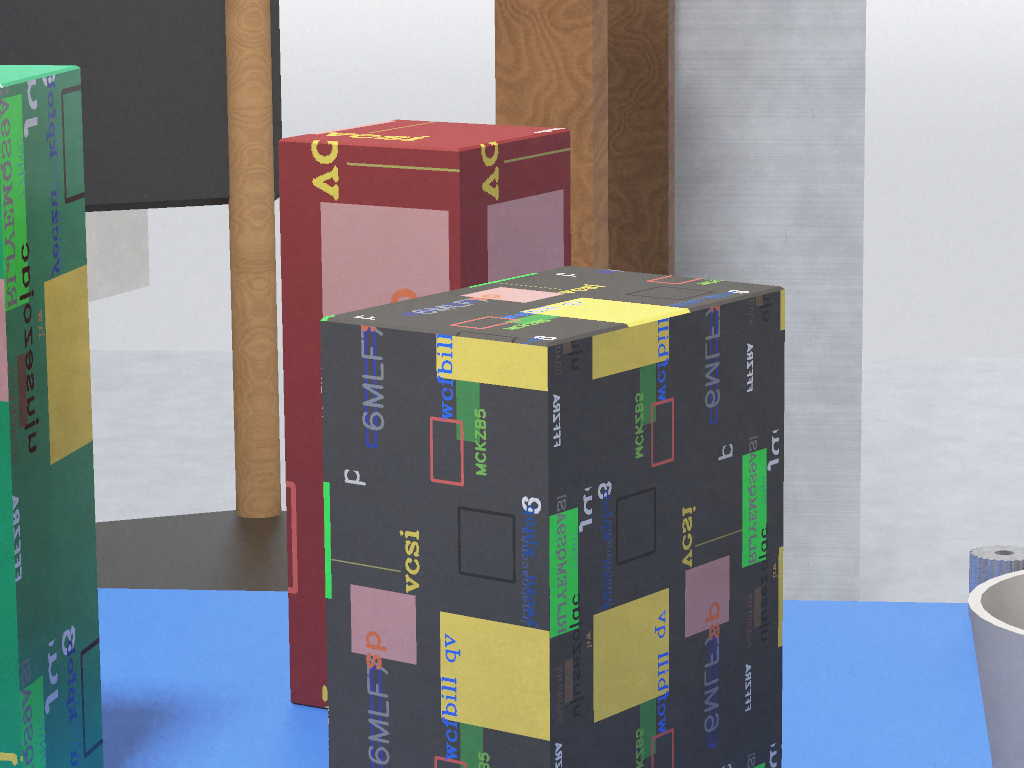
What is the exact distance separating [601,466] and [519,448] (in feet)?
0.08

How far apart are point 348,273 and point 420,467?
0.712ft

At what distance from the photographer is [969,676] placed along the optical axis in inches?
39.64

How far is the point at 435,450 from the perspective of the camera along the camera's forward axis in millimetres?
733

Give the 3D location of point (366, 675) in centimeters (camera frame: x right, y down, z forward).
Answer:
(-3.5, 6.9, 75.6)

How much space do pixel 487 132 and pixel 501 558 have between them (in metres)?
0.26

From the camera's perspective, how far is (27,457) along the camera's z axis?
0.83 metres

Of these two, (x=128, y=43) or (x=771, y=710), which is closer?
(x=771, y=710)

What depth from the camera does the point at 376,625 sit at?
752 millimetres

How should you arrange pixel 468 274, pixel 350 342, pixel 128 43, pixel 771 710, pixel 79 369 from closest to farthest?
pixel 350 342, pixel 771 710, pixel 79 369, pixel 468 274, pixel 128 43

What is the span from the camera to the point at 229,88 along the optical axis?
1915 mm

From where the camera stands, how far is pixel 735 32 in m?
3.23

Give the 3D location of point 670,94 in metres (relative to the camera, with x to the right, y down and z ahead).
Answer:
(0.158, -0.289, 3.164)

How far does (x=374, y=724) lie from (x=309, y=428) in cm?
21.8

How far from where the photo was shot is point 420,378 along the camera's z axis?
732 mm

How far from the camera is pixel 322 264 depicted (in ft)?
3.12

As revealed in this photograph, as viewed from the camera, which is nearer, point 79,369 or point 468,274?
point 79,369

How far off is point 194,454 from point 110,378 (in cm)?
62.7

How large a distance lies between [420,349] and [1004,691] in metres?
0.16

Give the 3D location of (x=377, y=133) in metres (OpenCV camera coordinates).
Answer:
(-0.041, -0.076, 0.962)

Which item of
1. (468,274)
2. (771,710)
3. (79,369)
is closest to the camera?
(771,710)

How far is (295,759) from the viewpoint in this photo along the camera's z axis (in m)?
0.93

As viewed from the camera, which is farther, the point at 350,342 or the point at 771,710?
the point at 771,710
